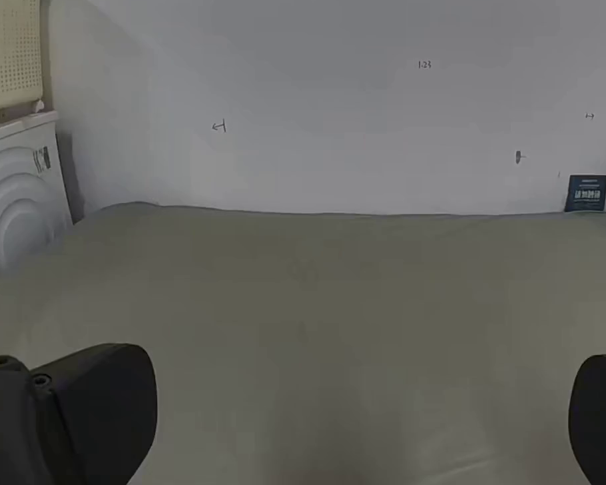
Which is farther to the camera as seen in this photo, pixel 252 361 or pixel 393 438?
pixel 252 361

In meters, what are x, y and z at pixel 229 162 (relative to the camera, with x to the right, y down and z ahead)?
(-0.243, -0.254, 1.200)

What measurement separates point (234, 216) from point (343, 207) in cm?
35.0

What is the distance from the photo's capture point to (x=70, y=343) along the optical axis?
624mm

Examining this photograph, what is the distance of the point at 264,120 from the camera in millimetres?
1126

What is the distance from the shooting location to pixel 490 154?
1078 mm

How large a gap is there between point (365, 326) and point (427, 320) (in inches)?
4.57

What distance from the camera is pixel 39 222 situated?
42.23 inches

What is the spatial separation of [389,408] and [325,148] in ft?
2.711

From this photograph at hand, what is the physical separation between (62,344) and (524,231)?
46.08 inches

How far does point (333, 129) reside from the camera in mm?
1108

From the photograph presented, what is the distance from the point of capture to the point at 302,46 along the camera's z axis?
1.010 metres

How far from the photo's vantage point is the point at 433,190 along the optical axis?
45.40 inches

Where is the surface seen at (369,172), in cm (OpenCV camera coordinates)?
(20.6, -21.7, 115.3)

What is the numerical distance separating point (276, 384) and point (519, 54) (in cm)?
111.3

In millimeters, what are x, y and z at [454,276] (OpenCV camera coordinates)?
(336, 83, 801)

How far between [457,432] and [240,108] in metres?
1.031

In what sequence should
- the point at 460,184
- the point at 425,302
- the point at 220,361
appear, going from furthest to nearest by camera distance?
the point at 460,184
the point at 425,302
the point at 220,361

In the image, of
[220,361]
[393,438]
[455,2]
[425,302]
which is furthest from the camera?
[455,2]

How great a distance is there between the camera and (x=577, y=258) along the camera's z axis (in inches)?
31.42

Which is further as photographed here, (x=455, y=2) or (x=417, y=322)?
(x=455, y=2)

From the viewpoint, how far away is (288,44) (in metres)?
1.012

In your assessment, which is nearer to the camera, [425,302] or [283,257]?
[425,302]
